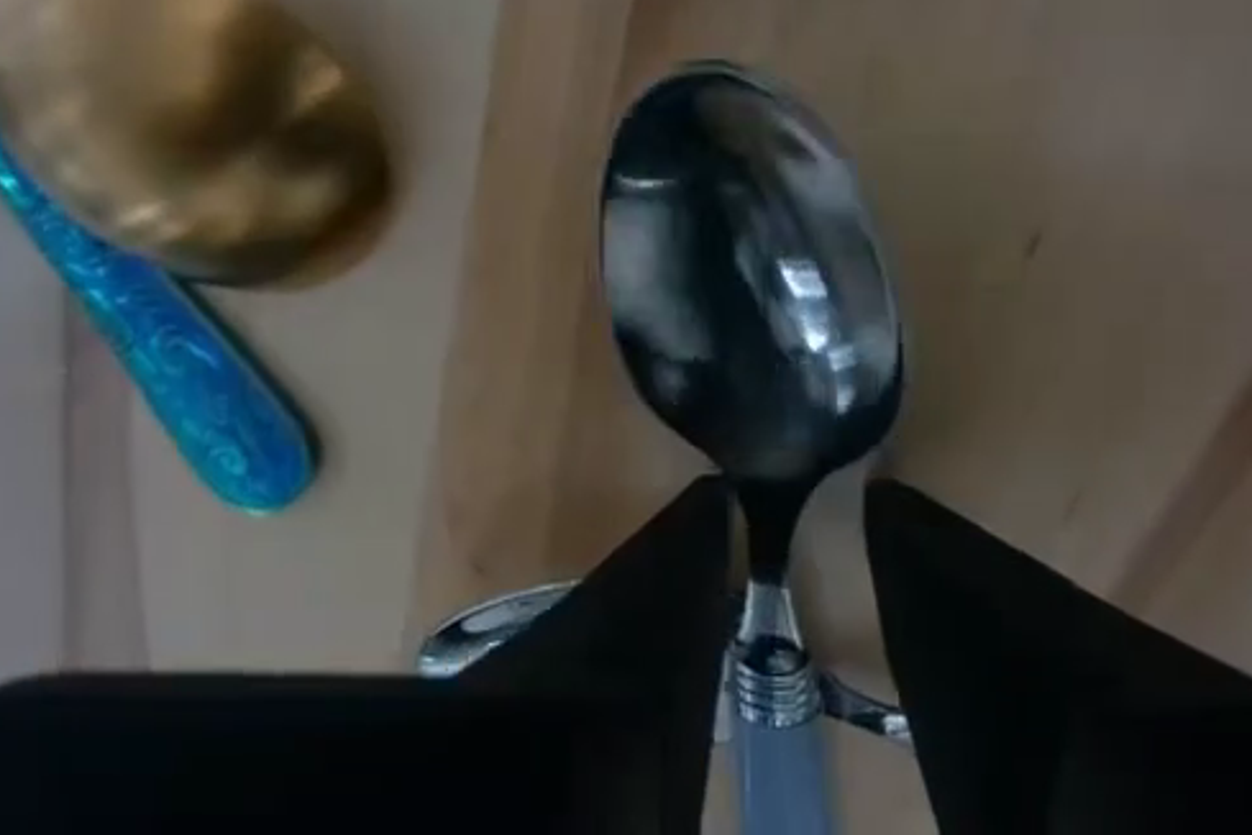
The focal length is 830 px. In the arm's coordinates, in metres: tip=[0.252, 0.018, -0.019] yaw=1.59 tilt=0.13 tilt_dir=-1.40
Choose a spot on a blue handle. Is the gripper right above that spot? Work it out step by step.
Blue handle: pixel (147, 321)
Spot straight below the gripper: (817, 526)
Gap right in the picture ≈ -0.075 m
Gap up in the picture ≈ 0.030 m
Picture right, in the arm's axes = (cos(yaw), sin(yaw)) = (cos(1.59), sin(1.59)) = (-0.019, 1.000)
Picture up, in the arm's axes = (-sin(yaw), cos(yaw)) = (-1.000, -0.019)
Move = gap right × picture right + gap up × picture up = -0.075 × (-0.019, 1.000) + 0.030 × (-1.000, -0.019) = (-0.029, -0.076) m
New position = tip + move = (0.252, 0.018) + (-0.029, -0.076) = (0.223, -0.058) m
Distance to move = √((-0.029)² + (-0.076)²) = 0.081 m
Lined up (within 0.02 m)? 0.081 ≥ 0.02, so no
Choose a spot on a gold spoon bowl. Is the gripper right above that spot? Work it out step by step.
Gold spoon bowl: pixel (172, 131)
Spot straight below the gripper: (817, 526)
Gap right in the picture ≈ -0.062 m
Gap up in the picture ≈ 0.051 m
Picture right, in the arm's axes = (cos(yaw), sin(yaw)) = (cos(1.59), sin(1.59)) = (-0.019, 1.000)
Picture up, in the arm's axes = (-sin(yaw), cos(yaw)) = (-1.000, -0.019)
Move = gap right × picture right + gap up × picture up = -0.062 × (-0.019, 1.000) + 0.051 × (-1.000, -0.019) = (-0.050, -0.063) m
New position = tip + move = (0.252, 0.018) + (-0.050, -0.063) = (0.202, -0.045) m
Distance to move = √((-0.050)² + (-0.063)²) = 0.080 m
Lined up (within 0.02 m)? 0.080 ≥ 0.02, so no
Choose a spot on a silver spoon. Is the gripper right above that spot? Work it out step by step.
Silver spoon: pixel (748, 298)
Spot straight below the gripper: (817, 526)
Gap right in the picture ≈ -0.006 m
Gap up in the picture ≈ 0.035 m
Picture right, in the arm's axes = (cos(yaw), sin(yaw)) = (cos(1.59), sin(1.59)) = (-0.019, 1.000)
Picture up, in the arm's axes = (-sin(yaw), cos(yaw)) = (-1.000, -0.019)
Move = gap right × picture right + gap up × picture up = -0.006 × (-0.019, 1.000) + 0.035 × (-1.000, -0.019) = (-0.035, -0.007) m
New position = tip + move = (0.252, 0.018) + (-0.035, -0.007) = (0.217, 0.011) m
Distance to move = √((-0.035)² + (-0.007)²) = 0.036 m
Lined up (within 0.02 m)? 0.036 ≥ 0.02, so no
